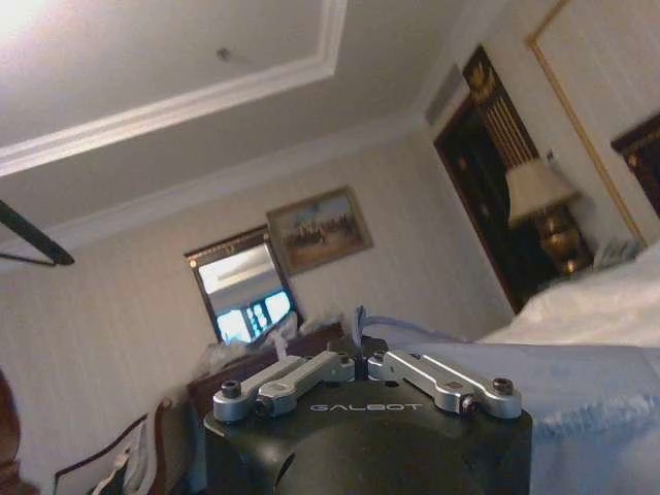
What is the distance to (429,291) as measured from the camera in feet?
12.129

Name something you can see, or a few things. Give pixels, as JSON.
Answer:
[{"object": "blue cloth", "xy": [578, 382]}]

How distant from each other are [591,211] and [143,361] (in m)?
3.449

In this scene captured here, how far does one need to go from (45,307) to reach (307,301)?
7.123 feet

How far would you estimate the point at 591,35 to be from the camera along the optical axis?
206.6cm

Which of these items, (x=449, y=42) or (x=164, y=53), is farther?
(x=449, y=42)

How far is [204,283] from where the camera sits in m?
3.464

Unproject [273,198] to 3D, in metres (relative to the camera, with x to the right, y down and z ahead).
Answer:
(-0.529, -0.505, 3.734)

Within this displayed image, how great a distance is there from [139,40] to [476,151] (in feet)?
9.378

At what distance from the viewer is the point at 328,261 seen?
365.9 cm

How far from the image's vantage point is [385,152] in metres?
3.949

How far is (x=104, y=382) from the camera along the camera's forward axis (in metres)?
3.274

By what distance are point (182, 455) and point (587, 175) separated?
3161 mm

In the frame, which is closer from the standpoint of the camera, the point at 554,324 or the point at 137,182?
the point at 554,324

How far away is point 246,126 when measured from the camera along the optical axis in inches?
124.03

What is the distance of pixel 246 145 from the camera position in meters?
3.433

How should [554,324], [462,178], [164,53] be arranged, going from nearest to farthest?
[554,324] < [164,53] < [462,178]

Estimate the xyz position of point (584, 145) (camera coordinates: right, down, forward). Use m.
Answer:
(1.467, -0.626, 2.342)
